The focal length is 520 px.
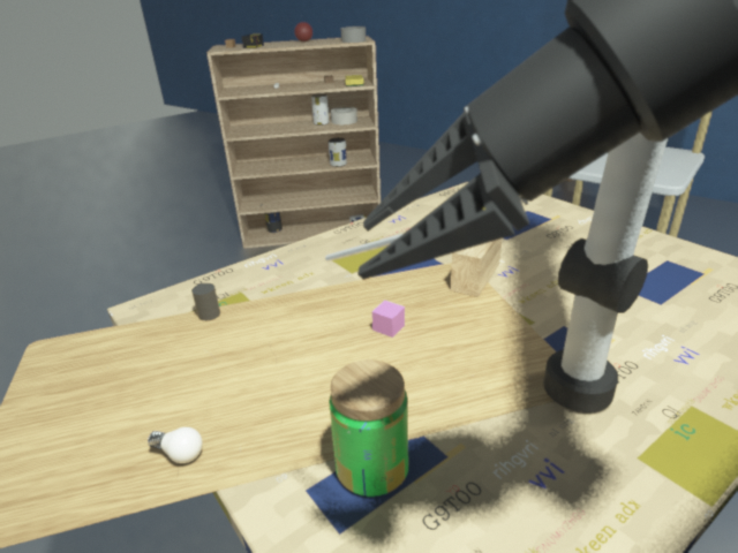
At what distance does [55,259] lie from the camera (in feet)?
7.741

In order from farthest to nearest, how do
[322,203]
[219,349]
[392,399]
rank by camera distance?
[322,203] > [219,349] > [392,399]

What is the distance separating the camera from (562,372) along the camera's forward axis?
22.49 inches

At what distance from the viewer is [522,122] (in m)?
0.208

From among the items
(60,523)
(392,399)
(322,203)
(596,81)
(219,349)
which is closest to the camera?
(596,81)

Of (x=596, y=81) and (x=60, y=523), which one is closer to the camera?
(x=596, y=81)

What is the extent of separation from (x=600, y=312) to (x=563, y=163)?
1.135ft

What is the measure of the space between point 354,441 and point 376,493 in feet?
0.226

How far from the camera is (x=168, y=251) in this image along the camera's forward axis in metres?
2.380

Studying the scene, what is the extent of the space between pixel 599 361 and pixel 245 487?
381mm

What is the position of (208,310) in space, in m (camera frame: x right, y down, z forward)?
(-0.228, 0.048, 0.740)

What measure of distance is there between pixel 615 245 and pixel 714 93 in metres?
0.310

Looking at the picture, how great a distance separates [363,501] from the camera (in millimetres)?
484

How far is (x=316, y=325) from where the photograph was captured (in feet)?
2.386

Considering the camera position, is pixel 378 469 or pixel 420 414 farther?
pixel 420 414

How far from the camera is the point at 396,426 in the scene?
1.471 ft

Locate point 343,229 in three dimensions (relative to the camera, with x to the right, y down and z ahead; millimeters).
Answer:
(-49, -89, 993)

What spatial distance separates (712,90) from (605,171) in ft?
0.980

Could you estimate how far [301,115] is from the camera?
2317 millimetres

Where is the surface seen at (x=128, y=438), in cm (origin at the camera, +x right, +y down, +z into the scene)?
(-26.0, 17.5, 56.3)

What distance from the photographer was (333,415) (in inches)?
17.81

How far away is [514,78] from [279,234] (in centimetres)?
229.9
